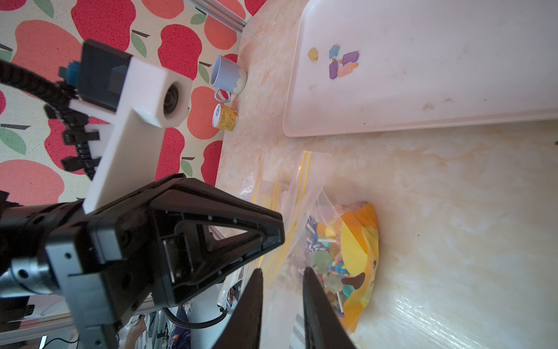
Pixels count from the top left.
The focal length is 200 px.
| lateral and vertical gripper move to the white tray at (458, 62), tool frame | Right: 6.9 inches / up: 3.5 inches. |
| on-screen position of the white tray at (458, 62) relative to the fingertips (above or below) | Above. |
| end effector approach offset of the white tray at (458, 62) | 6.2 inches. |
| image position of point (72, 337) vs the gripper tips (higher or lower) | Lower. |
